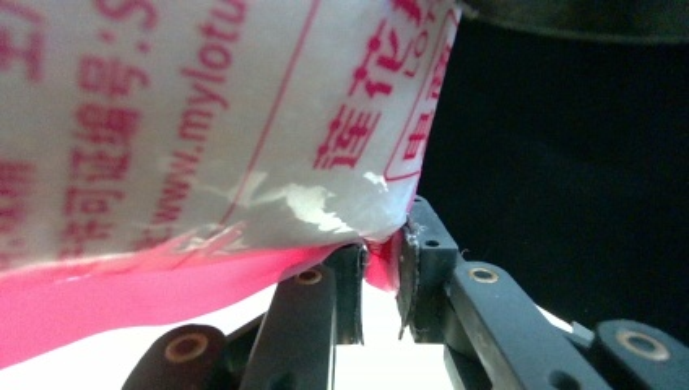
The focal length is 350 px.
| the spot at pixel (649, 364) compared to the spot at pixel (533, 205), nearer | the spot at pixel (649, 364) |
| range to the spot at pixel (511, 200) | 10.2in |
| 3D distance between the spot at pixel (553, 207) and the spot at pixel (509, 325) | 8.7in |
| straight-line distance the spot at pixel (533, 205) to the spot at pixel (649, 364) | 8.6in |
